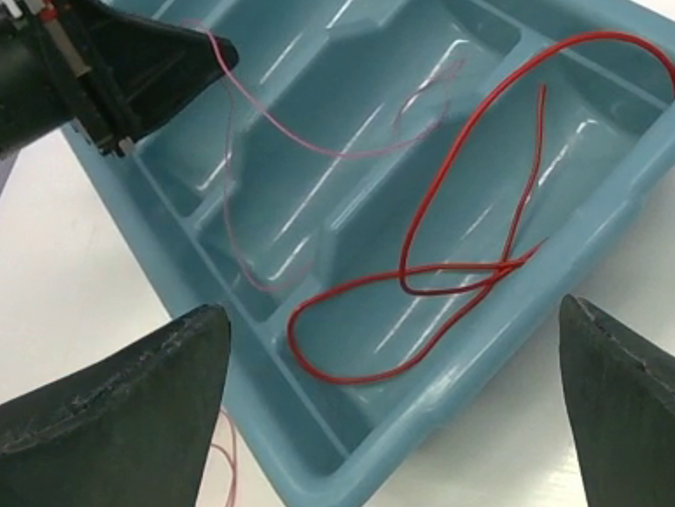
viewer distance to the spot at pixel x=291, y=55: 56.8cm
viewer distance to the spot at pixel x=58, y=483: 8.3cm
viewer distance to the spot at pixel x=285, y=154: 49.1cm
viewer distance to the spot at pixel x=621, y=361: 10.0cm
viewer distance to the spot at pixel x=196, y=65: 39.9cm
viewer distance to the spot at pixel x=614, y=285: 37.3cm
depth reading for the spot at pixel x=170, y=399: 11.7cm
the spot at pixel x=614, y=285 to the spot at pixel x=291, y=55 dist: 32.8cm
